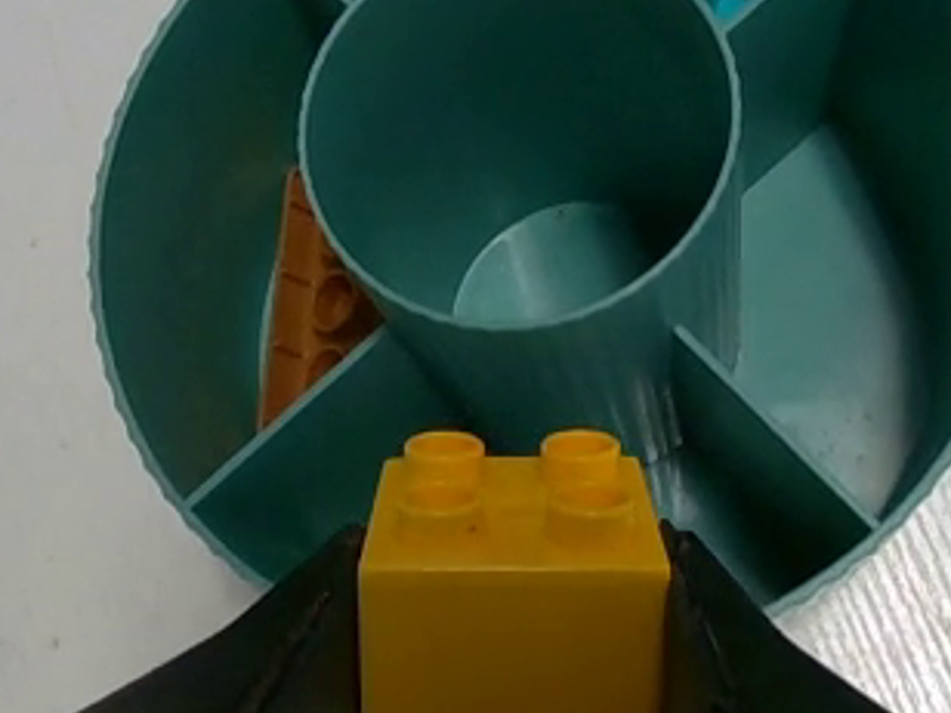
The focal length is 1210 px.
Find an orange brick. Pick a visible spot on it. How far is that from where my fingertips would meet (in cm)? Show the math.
Where the fingertips would meet: pixel (520, 560), depth ≈ 14.9 cm
Orange brick: pixel (511, 587), depth ≈ 12.1 cm
Forward = object depth − fingertip depth = 12.1 − 14.9 = -2.8 cm
Right of the fingertips ≈ 0.0 cm
Down from the fingertips ≈ 0.0 cm
Straight-line distance = √(forward² + right² + down²) = √((-2.8)² + 0.0² + 0.0²) = 2.8 cm
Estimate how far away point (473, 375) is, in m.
0.178
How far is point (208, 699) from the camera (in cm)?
9.2
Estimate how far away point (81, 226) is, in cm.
30.6
